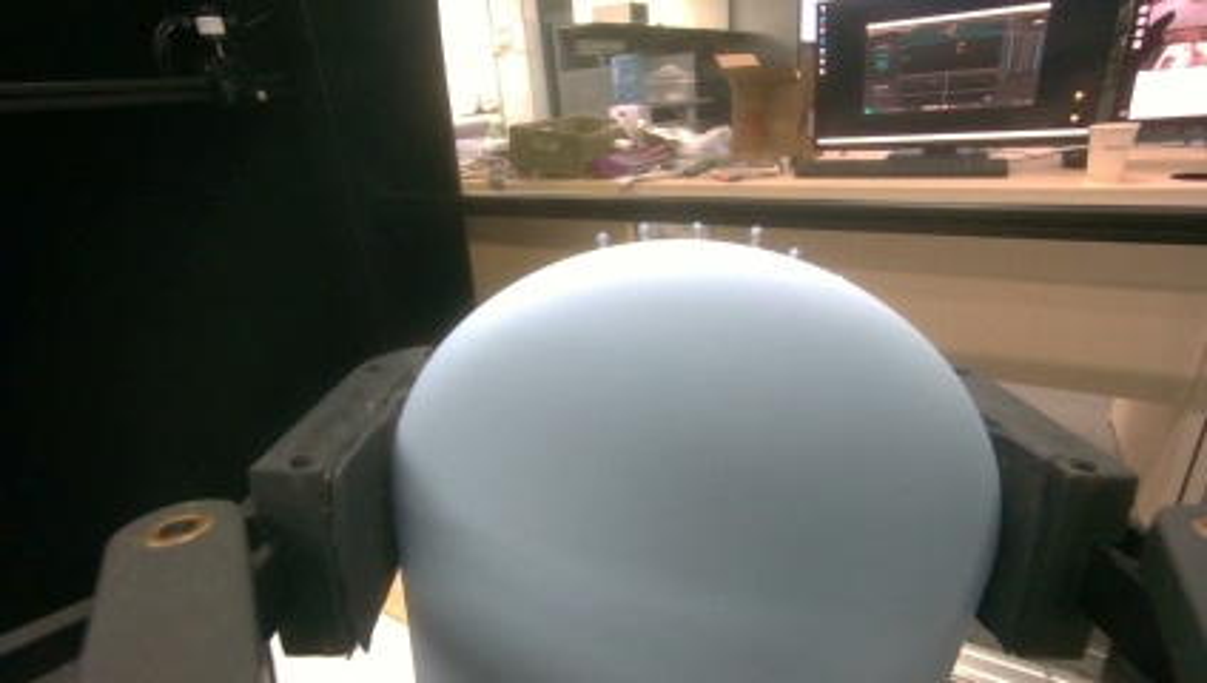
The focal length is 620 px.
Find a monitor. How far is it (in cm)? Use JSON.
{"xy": [949, 75], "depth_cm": 147.0}
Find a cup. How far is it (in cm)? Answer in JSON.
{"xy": [1111, 135], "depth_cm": 117.4}
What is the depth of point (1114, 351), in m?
1.254
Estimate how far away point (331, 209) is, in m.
1.291
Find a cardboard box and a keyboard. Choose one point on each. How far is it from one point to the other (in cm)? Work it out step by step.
Cardboard box: pixel (770, 120), depth ≈ 157.1 cm
Keyboard: pixel (920, 166), depth ≈ 143.5 cm
Gap across the image ≈ 35.1 cm
Depth gap = 157.1 - 143.5 = 13.6 cm
Total distance = √(gap across the image² + depth gap²) = √(35.1² + 13.6²) = 37.6 cm
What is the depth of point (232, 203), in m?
1.156
